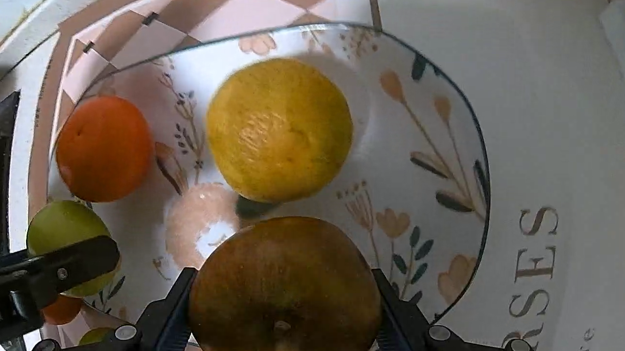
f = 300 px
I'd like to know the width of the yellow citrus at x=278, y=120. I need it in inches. 2.1
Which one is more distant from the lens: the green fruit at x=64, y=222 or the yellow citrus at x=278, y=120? green fruit
